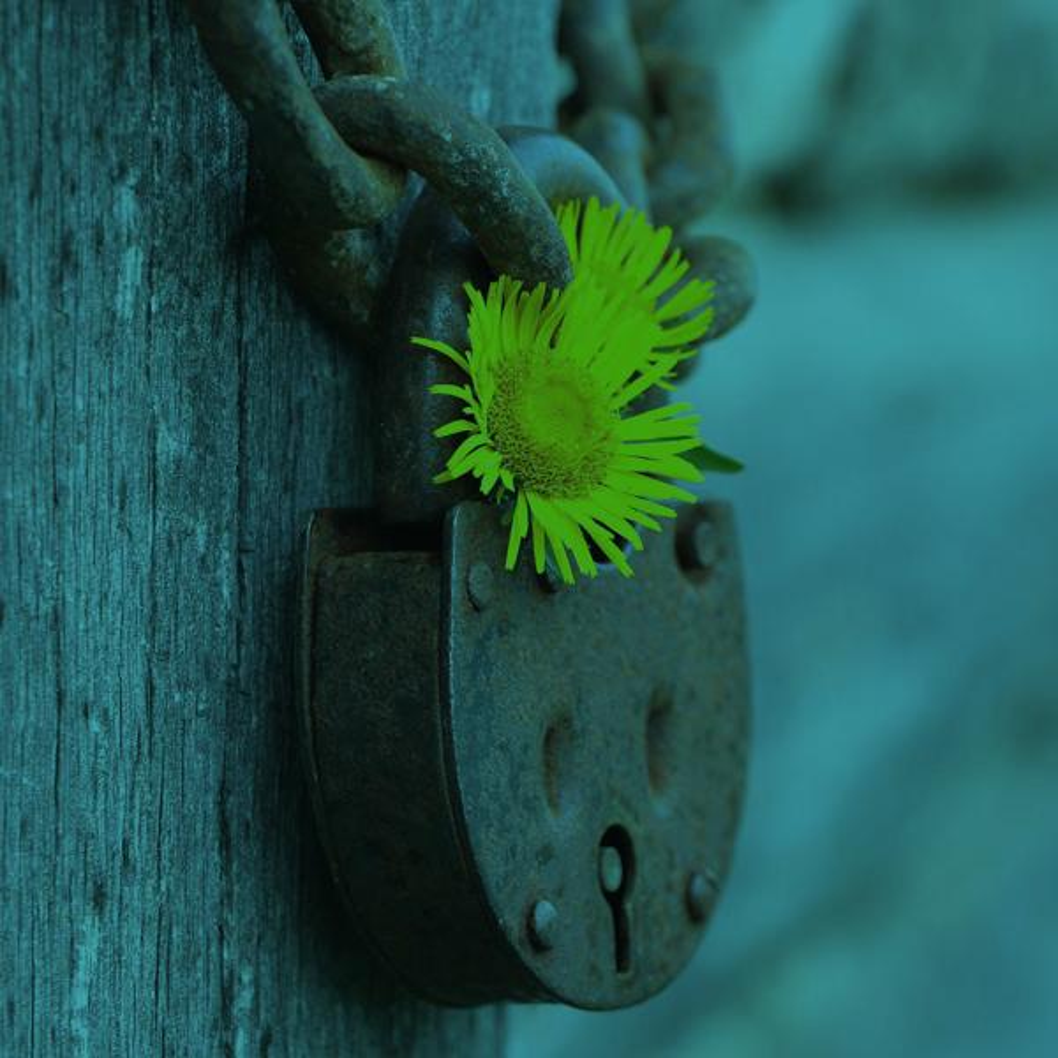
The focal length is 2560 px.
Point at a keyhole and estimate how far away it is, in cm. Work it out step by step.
Location: (618, 889)
Endpoints: (614, 827), (623, 972)
Span in pixels = sqrt((623 - 614)^2 + (972 - 827)^2) = 145 px
Physical span ≈ 2.2 cm
Distance from the camera = focal length * physical span / span in pixels = 2560 * 2.2 / 145 = 38.8 cm
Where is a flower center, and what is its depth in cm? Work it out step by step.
Location: (552, 427)
Endpoints: (512, 358), (589, 491)
Span in pixels = sqrt((589 - 512)^2 + (491 - 358)^2) = 154 px
Physical span ≈ 2.1 cm
Distance from the camera = focal length * physical span / span in pixels = 2560 * 2.1 / 154 = 34.9 cm
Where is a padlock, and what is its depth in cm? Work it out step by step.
Location: (512, 702)
Endpoints: (427, 194), (568, 998)
Span in pixels = sqrt((568 - 427)^2 + (998 - 194)^2) = 816 px
Physical span ≈ 11.5 cm
Distance from the camera = focal length * physical span / span in pixels = 2560 * 11.5 / 816 = 36.1 cm
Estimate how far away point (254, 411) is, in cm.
34.9
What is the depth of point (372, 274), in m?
0.355
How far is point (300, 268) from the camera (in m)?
0.348
